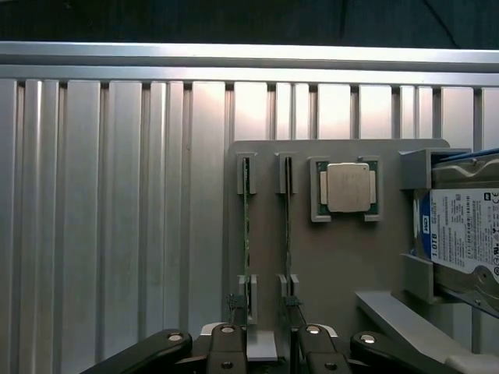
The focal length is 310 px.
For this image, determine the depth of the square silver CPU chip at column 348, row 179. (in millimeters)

269 millimeters.

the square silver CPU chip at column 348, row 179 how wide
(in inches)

1.5 inches.

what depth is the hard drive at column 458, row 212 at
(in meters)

0.218 meters.

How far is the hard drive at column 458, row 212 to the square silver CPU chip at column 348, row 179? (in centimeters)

8.5 centimeters.

